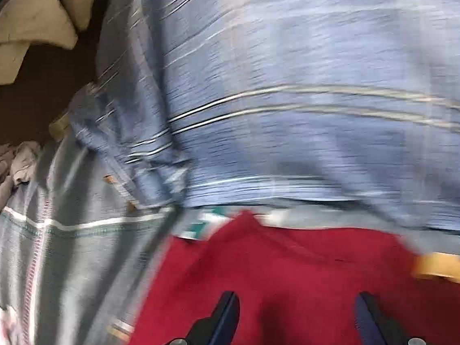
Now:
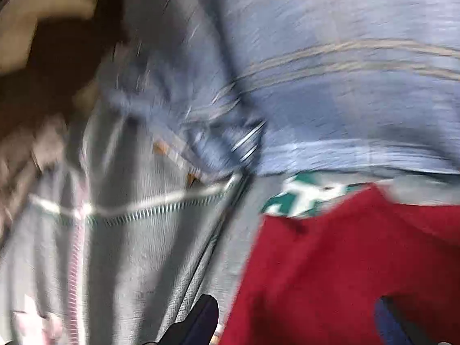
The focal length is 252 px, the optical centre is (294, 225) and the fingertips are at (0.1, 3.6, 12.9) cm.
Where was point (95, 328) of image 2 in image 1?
[43, 323]
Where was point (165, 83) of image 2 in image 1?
[118, 122]
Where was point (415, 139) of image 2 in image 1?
[307, 171]
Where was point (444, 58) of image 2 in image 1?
[321, 94]
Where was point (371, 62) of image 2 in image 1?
[263, 107]
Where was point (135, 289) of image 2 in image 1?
[77, 294]
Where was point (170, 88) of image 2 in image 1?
[122, 127]
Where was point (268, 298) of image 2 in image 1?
[167, 307]
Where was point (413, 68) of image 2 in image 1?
[295, 108]
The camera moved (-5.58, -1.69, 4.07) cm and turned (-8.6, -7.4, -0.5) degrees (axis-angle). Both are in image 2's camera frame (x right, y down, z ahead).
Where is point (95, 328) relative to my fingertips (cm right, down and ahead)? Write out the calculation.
Match in image 1: (43, 323)
Lens distortion: too large to triangulate
Depth by eye ≈ 11.5 cm
Right of the camera ≈ -13.1 cm
Down from the camera ≈ 6.8 cm
From the fingertips = (right, down, depth) - fingertips = (-13.1, 6.8, 11.5) - (0.1, 3.6, 12.9) = (-13.2, 3.2, -1.4) cm
Between the fingers? no
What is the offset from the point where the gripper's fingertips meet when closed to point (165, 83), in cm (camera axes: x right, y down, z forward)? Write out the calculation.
Match in image 1: (118, 122)
Lens distortion: too large to triangulate
Depth by eye ≈ 19.4 cm
Right of the camera ≈ -12.7 cm
Down from the camera ≈ -13.9 cm
From the fingertips = (right, down, depth) - fingertips = (-12.7, -13.9, 19.4) - (0.1, 3.6, 12.9) = (-12.8, -17.5, 6.5) cm
Between the fingers? no
